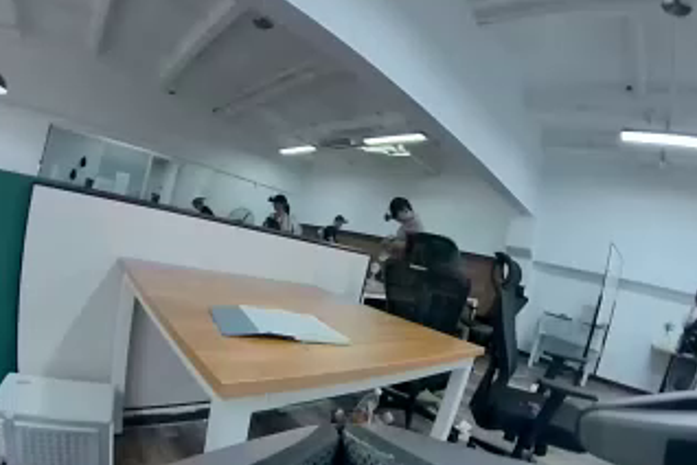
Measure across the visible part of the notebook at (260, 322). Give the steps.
Real span ≈ 30.9 cm
Opposite edges: (213, 319), (333, 329)
Span in pixels = √((333 - 213)² + (329 - 319)²) = 120 px
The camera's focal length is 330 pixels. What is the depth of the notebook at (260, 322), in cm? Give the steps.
Distance from the camera = focal length · real span / span in pixels = 330 · 30.9 / 120 = 85.0 cm
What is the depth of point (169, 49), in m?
4.767
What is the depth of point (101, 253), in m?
1.152
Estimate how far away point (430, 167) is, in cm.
567.9
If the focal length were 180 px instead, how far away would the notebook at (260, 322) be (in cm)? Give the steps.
Distance from the camera = focal length · real span / span in pixels = 180 · 30.9 / 120 = 46.4 cm
